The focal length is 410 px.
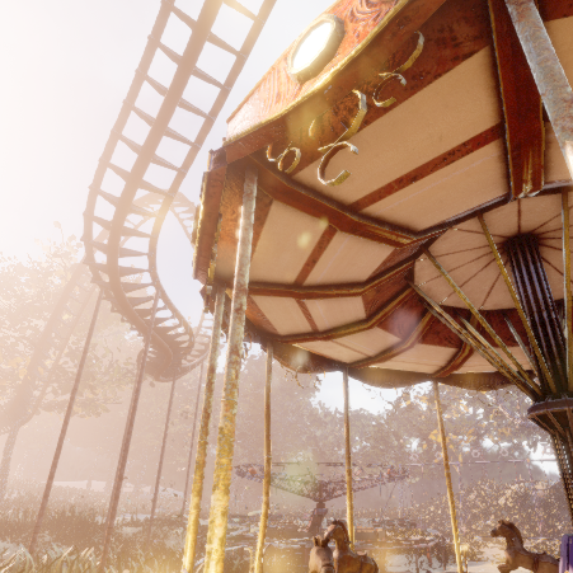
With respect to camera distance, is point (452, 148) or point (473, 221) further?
point (473, 221)

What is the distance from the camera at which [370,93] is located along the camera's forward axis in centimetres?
256

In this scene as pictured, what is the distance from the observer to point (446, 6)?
2142 mm

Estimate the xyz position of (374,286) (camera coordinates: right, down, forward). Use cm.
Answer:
(107, 0, 486)

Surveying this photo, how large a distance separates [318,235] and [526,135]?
1821 millimetres

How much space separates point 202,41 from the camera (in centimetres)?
990

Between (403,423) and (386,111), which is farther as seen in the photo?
(403,423)

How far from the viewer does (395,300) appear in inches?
219

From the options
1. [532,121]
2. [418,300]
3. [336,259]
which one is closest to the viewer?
[532,121]

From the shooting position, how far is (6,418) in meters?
33.1

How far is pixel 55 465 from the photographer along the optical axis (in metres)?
12.8

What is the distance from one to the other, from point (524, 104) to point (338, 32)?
3.95 feet

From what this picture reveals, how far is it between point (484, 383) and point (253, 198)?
690 centimetres

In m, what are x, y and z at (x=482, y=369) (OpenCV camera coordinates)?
(3.63, 1.53, 7.36)

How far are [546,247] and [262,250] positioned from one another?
12.1ft

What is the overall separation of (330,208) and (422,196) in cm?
74

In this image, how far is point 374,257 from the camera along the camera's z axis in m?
4.16

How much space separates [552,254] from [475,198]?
2.63 meters

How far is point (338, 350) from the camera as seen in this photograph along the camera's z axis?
6.65 meters

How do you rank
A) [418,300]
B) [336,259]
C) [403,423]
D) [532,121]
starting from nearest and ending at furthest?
[532,121]
[336,259]
[418,300]
[403,423]

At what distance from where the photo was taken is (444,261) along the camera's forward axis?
5.12m

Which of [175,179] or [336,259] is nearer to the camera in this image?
[336,259]

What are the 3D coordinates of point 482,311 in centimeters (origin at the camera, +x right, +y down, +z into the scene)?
(303, 39, 615)
